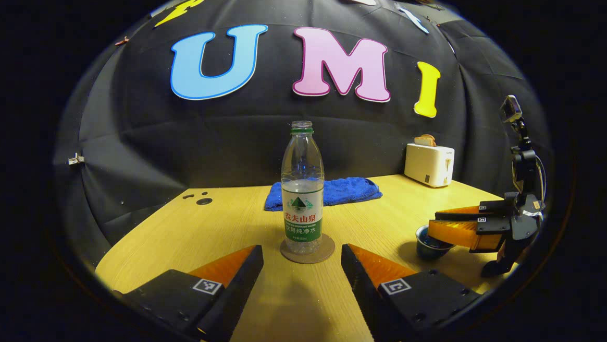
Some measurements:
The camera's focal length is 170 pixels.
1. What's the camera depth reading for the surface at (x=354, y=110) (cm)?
52.2 centimeters.
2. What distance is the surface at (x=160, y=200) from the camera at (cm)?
51.7 centimeters.
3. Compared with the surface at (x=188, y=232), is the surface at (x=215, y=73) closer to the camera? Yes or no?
No.
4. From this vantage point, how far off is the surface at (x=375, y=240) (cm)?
27.6 centimeters.
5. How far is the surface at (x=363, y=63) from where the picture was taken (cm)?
45.3 centimeters.
